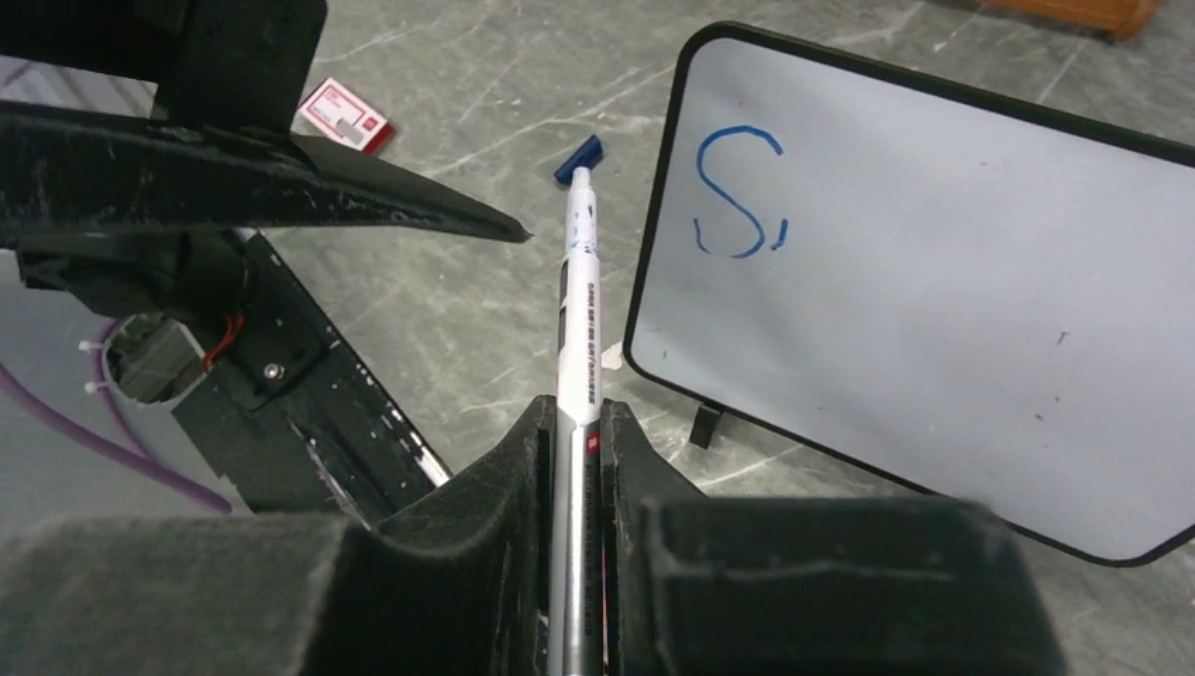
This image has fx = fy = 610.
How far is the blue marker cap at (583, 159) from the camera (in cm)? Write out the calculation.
Physical size ≈ 4.1 cm
Opposite edges: (560, 183), (601, 142)
Size in the image = √((601 - 560)² + (183 - 142)²) = 58 px
Distance = focal length · physical size / size in the image = 610 · 4.1 / 58 = 43.1 cm
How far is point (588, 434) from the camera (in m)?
0.13
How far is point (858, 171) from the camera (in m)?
0.25
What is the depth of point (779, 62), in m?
0.24
